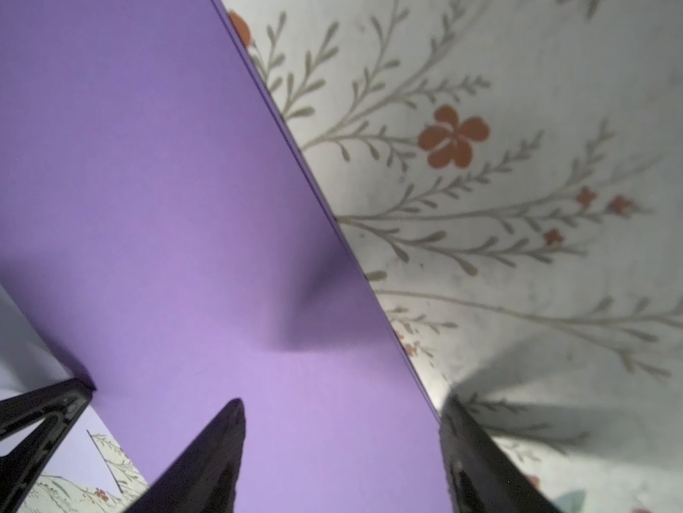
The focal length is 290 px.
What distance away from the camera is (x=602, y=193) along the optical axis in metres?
0.06

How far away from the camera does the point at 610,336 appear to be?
7.2 centimetres

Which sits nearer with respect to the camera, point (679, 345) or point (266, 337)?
point (679, 345)

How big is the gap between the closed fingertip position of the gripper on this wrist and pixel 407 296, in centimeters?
4.3

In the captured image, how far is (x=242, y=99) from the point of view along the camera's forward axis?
0.09 meters

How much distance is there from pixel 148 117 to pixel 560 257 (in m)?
0.13

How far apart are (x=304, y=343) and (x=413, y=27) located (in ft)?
0.31

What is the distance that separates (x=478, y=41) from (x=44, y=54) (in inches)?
5.64

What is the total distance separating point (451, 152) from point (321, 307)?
0.198 ft

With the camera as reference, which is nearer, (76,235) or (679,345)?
(679,345)

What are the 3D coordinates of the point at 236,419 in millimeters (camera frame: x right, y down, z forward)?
(-32, 47, 90)

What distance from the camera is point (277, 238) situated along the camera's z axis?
96 mm

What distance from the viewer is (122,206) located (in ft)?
0.37

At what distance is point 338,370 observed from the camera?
0.349 ft

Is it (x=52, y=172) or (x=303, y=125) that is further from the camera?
(x=52, y=172)

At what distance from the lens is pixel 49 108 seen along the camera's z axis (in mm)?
109

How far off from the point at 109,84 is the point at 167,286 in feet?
0.23

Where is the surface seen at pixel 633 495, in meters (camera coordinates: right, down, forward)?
(0.085, 0.065, 0.083)

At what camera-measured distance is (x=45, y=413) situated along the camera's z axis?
145 millimetres

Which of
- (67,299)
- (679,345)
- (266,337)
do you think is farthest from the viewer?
(67,299)

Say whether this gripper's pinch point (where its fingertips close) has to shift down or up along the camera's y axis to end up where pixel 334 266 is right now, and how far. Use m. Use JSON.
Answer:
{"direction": "up", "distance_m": 0.046}

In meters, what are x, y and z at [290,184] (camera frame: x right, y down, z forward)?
(-0.016, -0.021, 0.088)

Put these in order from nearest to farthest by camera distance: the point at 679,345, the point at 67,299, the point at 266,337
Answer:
the point at 679,345 < the point at 266,337 < the point at 67,299

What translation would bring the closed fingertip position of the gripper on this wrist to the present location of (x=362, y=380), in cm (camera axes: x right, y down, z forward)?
(0.5, -0.8, 0.8)

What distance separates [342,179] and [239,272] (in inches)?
2.03

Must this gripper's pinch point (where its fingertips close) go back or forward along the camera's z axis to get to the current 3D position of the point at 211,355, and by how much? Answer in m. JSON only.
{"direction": "forward", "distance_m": 0.031}

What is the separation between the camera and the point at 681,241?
0.200ft
